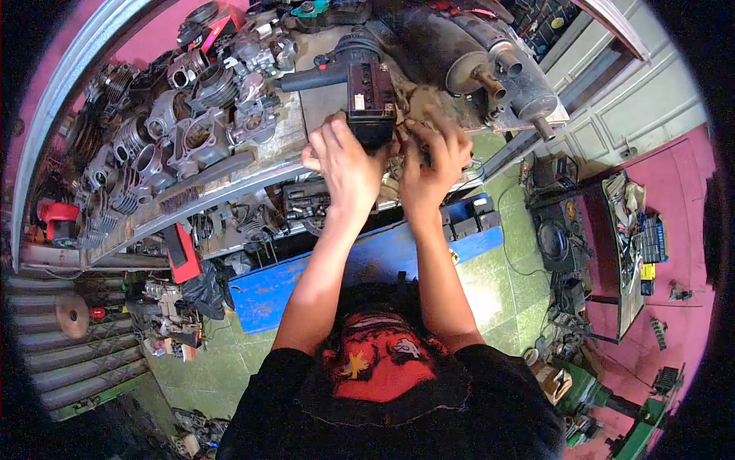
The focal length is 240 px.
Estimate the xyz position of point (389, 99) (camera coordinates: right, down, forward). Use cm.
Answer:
(4.1, -19.0, 30.1)

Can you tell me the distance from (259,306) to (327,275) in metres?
0.766

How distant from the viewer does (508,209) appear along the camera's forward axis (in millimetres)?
1434

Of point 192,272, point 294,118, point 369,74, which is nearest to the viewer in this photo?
point 369,74

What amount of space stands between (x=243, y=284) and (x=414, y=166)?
0.941m

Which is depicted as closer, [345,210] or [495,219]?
[345,210]

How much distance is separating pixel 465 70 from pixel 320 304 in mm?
437

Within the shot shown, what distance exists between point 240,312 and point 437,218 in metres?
0.971

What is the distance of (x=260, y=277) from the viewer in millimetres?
950

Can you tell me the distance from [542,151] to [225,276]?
7.651 feet

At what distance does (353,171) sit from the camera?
0.312m

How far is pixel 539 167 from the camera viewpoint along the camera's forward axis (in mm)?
1375

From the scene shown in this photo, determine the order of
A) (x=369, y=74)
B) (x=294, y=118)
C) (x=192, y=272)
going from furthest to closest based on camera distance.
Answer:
(x=192, y=272)
(x=294, y=118)
(x=369, y=74)

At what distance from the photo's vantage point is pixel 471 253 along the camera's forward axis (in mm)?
940

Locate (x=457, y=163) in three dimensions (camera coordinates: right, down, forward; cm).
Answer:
(12.4, -8.7, 27.8)

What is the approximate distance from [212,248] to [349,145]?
3.107 feet

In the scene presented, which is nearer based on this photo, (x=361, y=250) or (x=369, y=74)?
(x=369, y=74)

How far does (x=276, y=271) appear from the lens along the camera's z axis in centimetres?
93.0

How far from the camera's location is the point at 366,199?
335 millimetres

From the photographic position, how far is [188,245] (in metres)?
0.865

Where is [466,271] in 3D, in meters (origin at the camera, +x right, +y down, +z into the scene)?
(0.669, 0.257, 1.389)

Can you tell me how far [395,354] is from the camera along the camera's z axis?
28.5 centimetres

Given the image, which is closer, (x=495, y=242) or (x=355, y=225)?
(x=355, y=225)
